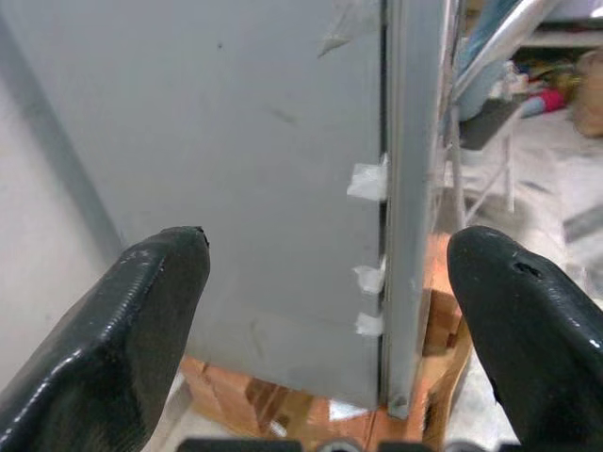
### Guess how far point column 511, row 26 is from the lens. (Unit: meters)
approximately 0.725m

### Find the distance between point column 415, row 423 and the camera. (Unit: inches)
approximately 28.1in

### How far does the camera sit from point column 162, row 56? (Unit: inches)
approximately 13.5in

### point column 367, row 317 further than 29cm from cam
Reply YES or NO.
YES

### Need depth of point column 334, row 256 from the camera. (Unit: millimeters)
approximately 410mm

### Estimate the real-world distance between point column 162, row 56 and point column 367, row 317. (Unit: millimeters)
approximately 346mm

